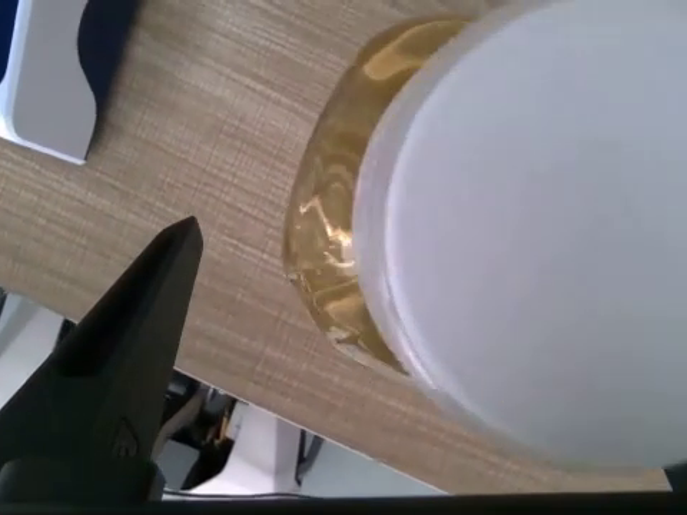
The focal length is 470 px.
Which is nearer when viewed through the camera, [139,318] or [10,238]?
[139,318]

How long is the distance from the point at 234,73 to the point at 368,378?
14.6cm

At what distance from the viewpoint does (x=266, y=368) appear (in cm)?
20.9

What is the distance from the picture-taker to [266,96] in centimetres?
20.2

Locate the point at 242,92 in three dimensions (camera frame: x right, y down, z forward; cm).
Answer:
(-4.4, -7.2, 20.2)

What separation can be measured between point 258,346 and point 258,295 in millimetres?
23

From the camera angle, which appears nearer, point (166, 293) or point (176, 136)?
point (166, 293)

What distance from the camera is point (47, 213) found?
20.6 cm

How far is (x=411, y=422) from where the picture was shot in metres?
0.210

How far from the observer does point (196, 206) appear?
0.672 ft

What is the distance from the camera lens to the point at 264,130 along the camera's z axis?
203 mm

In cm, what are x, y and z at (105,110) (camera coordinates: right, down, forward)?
(-10.4, -6.4, 20.3)

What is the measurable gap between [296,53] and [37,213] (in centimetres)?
13.4

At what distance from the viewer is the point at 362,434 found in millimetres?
210

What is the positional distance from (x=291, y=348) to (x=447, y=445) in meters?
0.083

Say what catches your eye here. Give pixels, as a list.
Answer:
- white cap (591, 215)

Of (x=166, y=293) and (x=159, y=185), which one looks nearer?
(x=166, y=293)

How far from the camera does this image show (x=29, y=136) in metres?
0.174
